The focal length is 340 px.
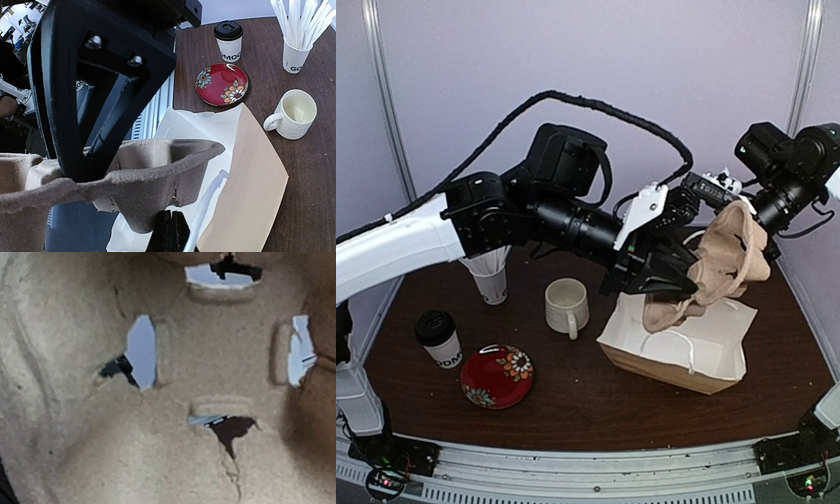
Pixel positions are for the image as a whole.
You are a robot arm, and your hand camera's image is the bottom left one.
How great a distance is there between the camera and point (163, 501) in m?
0.09

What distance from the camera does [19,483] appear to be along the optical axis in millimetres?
70

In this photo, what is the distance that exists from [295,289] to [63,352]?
0.06m

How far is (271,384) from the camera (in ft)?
0.33

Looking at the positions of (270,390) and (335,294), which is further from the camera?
(270,390)

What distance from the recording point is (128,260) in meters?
0.08

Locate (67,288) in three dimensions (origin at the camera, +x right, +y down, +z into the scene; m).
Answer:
(-0.022, -0.019, 0.071)

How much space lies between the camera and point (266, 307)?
9.5 centimetres

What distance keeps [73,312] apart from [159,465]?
1.89 inches

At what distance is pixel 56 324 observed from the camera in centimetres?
7.0

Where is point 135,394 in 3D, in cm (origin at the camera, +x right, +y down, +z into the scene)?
(-0.9, 0.5, 10.1)

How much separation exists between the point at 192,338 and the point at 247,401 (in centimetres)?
2.6

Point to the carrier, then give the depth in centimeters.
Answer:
(220, 401), 10.3 centimeters

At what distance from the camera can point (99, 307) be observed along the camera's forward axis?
82mm

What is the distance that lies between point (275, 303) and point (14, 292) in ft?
0.23

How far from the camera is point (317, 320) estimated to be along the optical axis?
0.09m
